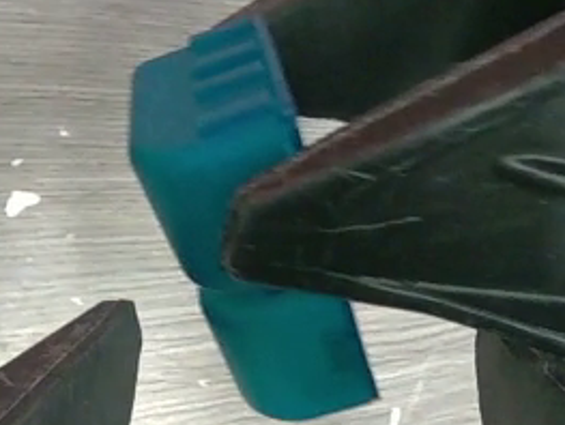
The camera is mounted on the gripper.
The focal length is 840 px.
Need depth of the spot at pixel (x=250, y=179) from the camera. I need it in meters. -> 0.109
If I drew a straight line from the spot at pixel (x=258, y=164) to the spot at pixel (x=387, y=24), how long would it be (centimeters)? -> 4.8
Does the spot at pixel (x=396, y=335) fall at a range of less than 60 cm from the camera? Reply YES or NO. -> YES
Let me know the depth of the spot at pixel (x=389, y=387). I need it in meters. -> 0.361
